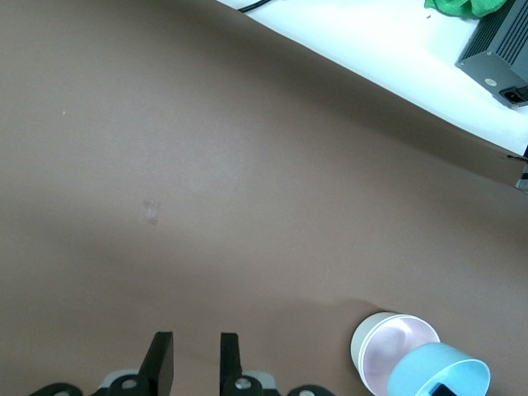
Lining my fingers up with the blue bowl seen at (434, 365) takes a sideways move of 26 cm to the right.
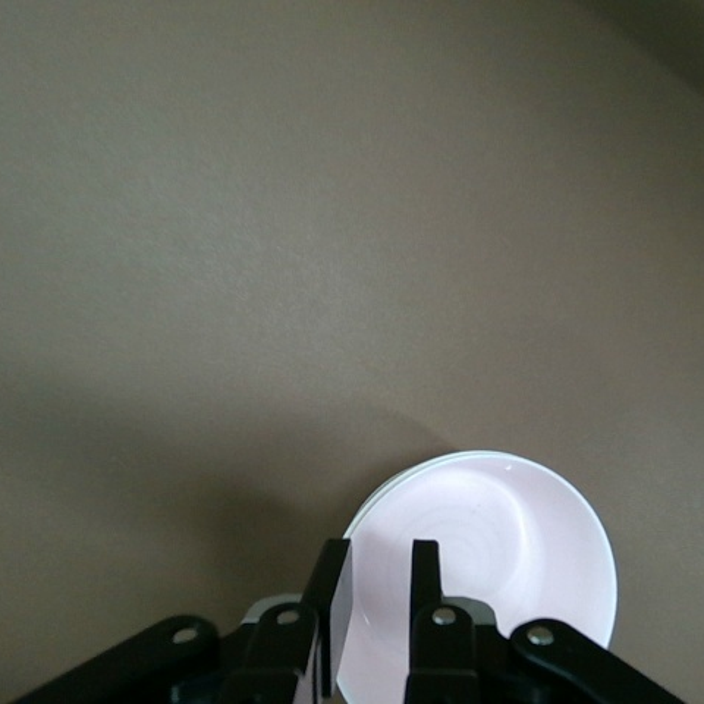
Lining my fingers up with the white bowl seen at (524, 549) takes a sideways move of 6 cm to the right.
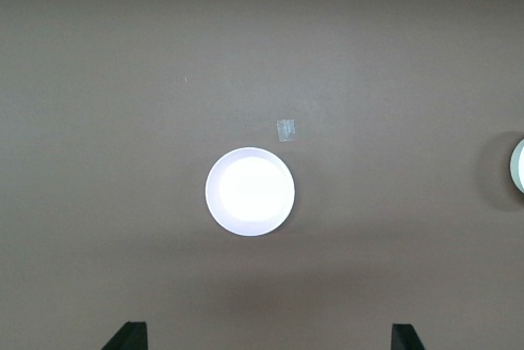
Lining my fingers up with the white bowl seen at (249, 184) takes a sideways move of 6 cm to the left.
